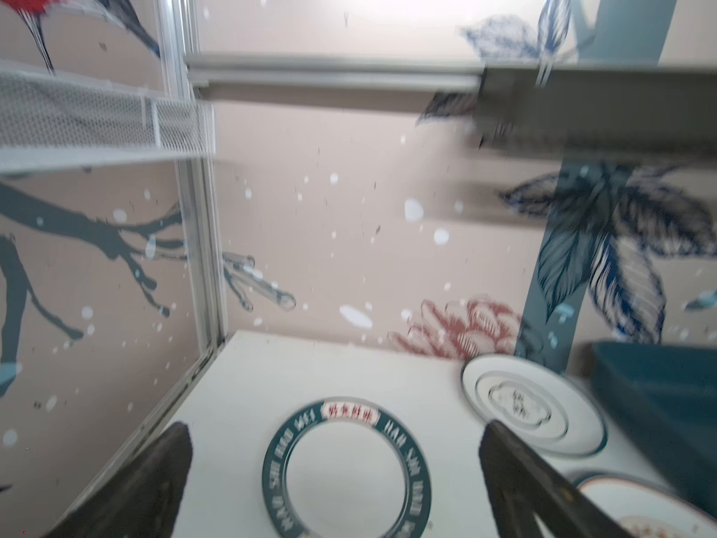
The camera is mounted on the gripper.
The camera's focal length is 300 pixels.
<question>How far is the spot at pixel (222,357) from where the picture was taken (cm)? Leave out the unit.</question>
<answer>49.3</answer>
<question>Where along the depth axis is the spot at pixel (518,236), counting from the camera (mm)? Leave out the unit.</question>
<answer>494</answer>
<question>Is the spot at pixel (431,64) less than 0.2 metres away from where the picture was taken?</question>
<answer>no</answer>
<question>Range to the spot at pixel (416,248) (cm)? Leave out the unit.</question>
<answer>51.0</answer>
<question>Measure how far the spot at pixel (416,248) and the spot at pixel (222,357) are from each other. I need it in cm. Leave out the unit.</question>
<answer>36.6</answer>
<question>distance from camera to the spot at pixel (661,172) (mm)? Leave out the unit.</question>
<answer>451</answer>
